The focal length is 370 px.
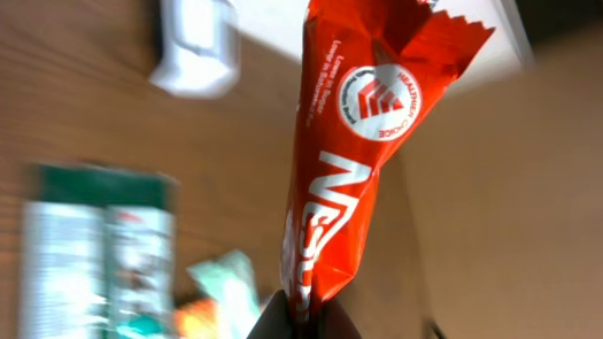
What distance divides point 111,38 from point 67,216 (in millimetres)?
223

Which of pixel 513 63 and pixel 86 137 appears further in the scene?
pixel 513 63

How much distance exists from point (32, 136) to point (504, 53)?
925 mm

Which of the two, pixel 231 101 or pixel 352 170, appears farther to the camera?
pixel 231 101

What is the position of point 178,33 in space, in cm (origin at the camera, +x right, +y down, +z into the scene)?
(-14.7, -16.2, 44.8)

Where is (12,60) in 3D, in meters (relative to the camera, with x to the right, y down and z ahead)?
(-0.277, -0.104, 0.354)

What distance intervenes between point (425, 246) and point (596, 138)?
1.476ft

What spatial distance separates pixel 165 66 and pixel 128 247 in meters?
0.23

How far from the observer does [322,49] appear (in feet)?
0.25

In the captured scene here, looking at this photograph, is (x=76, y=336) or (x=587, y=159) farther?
(x=587, y=159)

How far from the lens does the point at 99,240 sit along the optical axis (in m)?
0.36

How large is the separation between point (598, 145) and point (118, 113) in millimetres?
897

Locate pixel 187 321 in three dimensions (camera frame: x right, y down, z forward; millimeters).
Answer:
(-125, 167, 404)

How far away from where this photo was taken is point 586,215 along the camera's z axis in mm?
774

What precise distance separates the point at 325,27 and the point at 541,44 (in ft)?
3.23

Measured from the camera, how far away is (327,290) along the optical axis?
0.266 feet

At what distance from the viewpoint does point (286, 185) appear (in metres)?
0.65

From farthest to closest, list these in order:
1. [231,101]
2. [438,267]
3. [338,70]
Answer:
1. [438,267]
2. [231,101]
3. [338,70]

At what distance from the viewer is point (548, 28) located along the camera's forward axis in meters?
0.83

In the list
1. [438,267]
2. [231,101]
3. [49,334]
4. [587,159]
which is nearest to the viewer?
[49,334]

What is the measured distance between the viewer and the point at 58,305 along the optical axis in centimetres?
32.2

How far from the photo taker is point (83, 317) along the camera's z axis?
337 mm

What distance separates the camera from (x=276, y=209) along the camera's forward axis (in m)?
0.61
